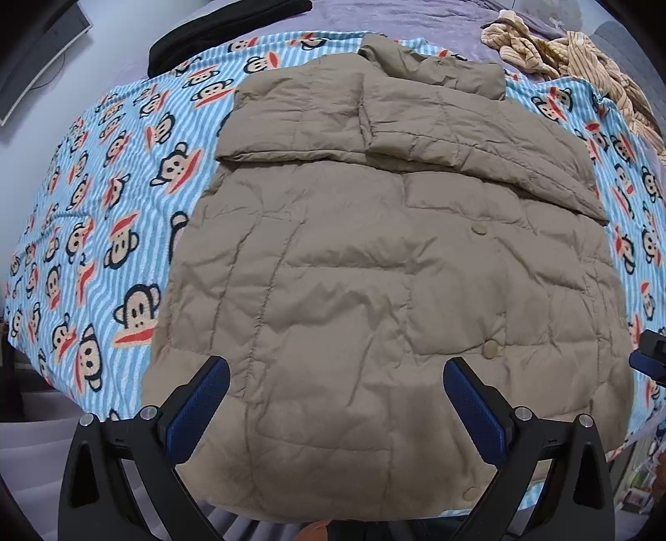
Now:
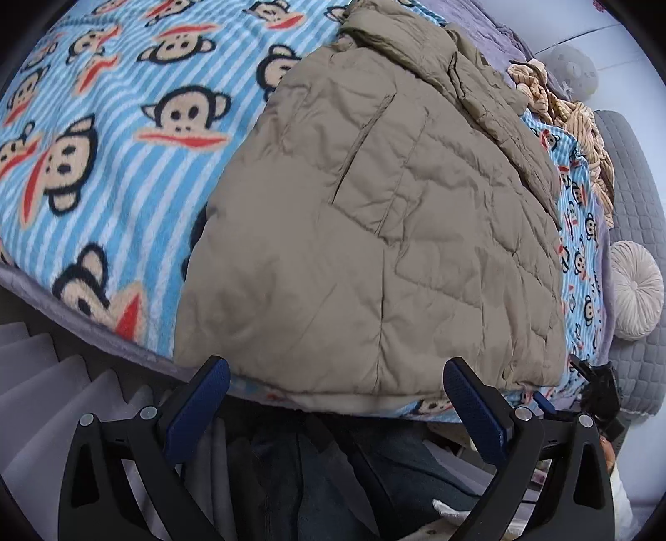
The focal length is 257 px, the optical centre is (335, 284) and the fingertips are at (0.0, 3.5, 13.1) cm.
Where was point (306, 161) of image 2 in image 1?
[188, 348]
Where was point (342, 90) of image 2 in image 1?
[195, 269]
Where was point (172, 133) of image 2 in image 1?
[133, 330]
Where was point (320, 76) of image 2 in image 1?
[181, 261]
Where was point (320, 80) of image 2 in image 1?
[181, 266]
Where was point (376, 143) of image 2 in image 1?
[226, 314]
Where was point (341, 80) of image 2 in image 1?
[196, 254]
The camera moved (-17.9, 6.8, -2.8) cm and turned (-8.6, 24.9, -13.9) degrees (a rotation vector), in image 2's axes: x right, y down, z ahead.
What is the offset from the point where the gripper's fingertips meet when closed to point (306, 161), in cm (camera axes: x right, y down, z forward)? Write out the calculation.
Match in image 1: (188, 348)
Lens distortion: too large to triangulate
Depth: about 14.4 cm
Right of the camera: about -1.8 cm
Down from the camera: about -7.5 cm
Offset = (right, down, depth) - fingertips = (-1.8, -7.5, 14.4) - (0.0, 3.5, 13.1) = (-1.8, -11.0, 1.3) cm
Between the fingers? no
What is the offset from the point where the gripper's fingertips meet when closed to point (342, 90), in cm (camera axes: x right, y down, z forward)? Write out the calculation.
Match in image 1: (195, 269)
Lens distortion: too large to triangulate
Depth: about 14.9 cm
Right of the camera: about 0.6 cm
Down from the camera: about -14.2 cm
Offset = (right, down, depth) - fingertips = (0.6, -14.2, 14.9) - (0.0, 3.5, 13.1) = (0.6, -17.7, 1.8) cm
Between the fingers? no
